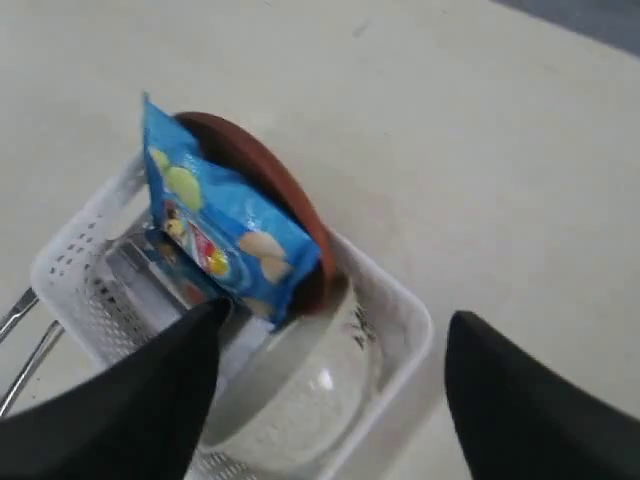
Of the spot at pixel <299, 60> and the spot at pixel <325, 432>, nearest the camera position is the spot at pixel <325, 432>.
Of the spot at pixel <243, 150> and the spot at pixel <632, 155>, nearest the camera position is the spot at pixel <243, 150>.
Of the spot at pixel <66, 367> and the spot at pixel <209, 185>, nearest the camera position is the spot at pixel <209, 185>.
